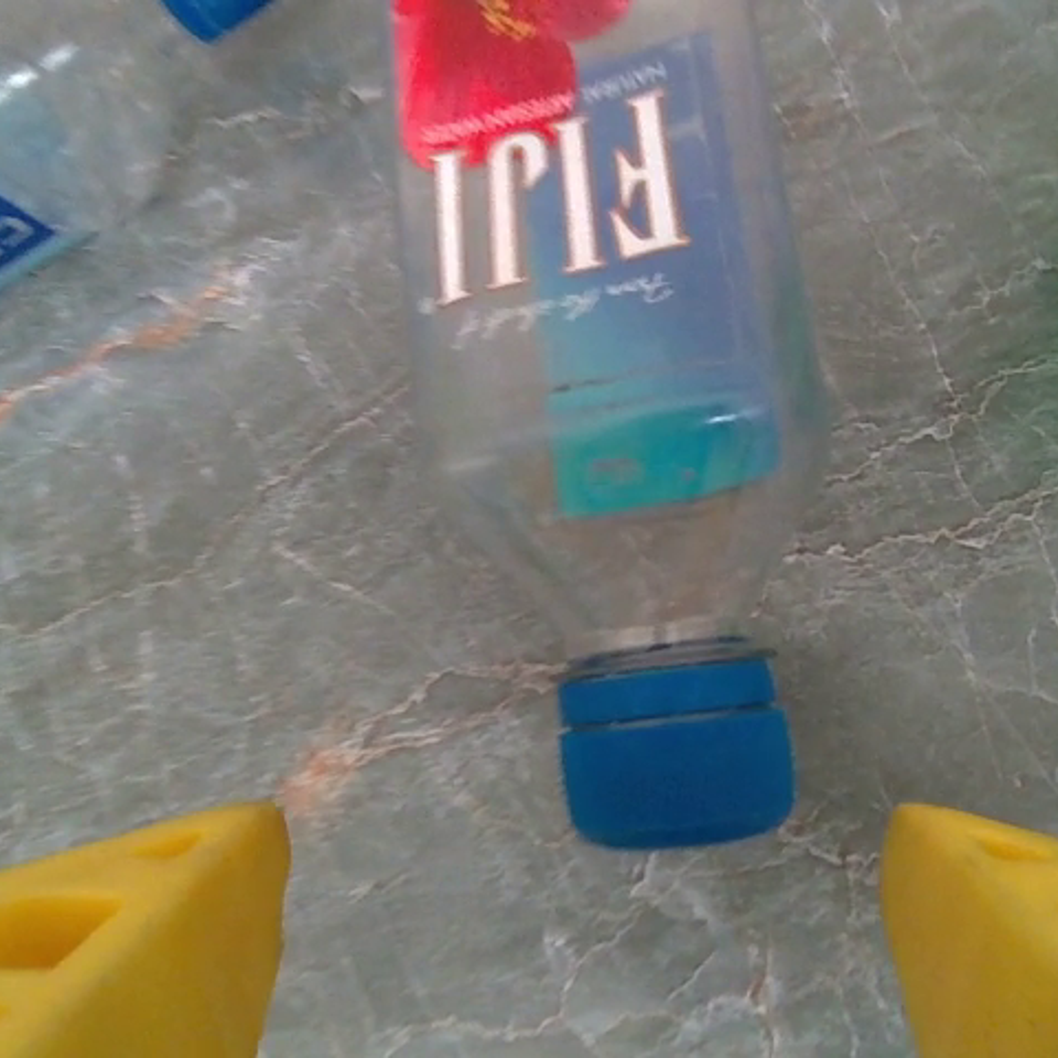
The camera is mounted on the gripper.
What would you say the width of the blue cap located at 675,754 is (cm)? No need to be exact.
I'd put it at 3 cm.
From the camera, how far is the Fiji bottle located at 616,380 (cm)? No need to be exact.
Its depth is about 10 cm.
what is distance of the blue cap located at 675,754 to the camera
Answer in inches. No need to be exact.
Looks like 4 in.
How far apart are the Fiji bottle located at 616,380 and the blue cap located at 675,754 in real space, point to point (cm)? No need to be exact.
My estimate is 5 cm.
